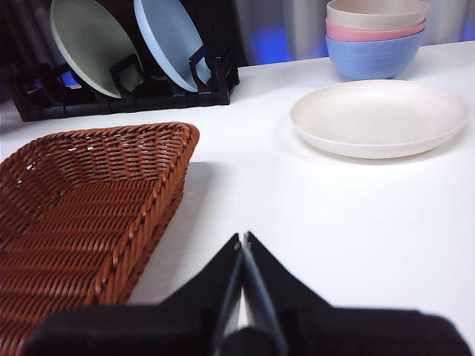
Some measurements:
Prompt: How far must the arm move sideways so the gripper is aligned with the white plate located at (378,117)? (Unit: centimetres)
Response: Right 17.4 centimetres.

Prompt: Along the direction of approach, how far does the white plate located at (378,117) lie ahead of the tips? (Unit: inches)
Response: 12.8 inches.

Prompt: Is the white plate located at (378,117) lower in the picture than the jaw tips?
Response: No.

